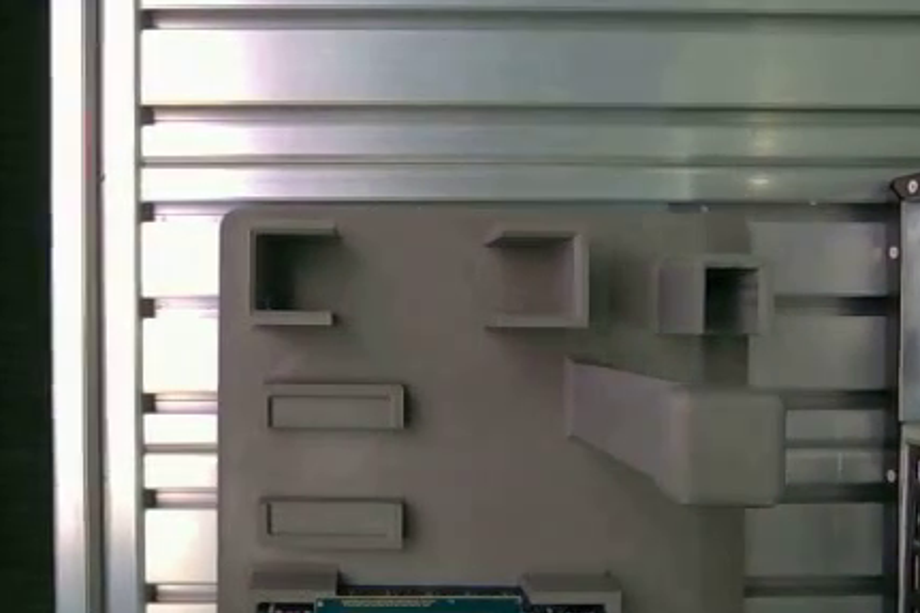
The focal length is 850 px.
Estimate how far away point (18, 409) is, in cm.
119.8
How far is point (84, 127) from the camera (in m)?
0.35
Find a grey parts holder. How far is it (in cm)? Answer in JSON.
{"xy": [707, 443], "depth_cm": 20.9}
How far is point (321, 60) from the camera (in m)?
0.35
